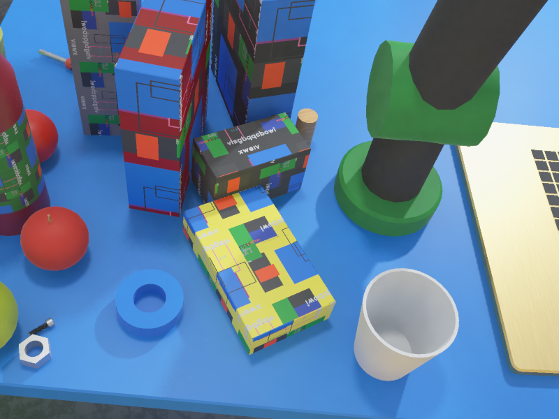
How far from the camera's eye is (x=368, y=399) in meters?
0.594

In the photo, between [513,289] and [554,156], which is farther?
[554,156]

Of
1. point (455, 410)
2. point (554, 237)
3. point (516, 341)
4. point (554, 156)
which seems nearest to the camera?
point (455, 410)

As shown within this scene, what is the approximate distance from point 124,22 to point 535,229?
52.5 centimetres

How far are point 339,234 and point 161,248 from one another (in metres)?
0.203

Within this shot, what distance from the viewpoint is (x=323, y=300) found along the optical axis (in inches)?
23.88

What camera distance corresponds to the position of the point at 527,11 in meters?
0.448

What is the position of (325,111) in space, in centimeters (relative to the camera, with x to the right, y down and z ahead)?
(6.3, -13.2, 82.2)

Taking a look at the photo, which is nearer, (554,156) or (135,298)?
(135,298)

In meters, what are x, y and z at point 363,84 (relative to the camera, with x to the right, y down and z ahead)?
(0.118, -0.177, 0.864)

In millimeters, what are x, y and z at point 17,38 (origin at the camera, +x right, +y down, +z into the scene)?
(-354, -232, 826)

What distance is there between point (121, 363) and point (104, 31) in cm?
33.3

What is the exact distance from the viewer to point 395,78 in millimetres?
563

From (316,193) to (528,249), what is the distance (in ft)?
0.843

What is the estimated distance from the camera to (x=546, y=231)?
0.734 meters

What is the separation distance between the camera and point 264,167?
0.663 metres

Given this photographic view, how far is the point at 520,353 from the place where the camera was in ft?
2.075

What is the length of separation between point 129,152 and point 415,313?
0.328 m

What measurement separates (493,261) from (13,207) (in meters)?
0.522

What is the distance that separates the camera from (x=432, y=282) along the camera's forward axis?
0.576 meters

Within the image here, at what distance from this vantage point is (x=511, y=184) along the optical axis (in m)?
0.773

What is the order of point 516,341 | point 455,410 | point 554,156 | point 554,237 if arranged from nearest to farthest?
point 455,410 < point 516,341 < point 554,237 < point 554,156
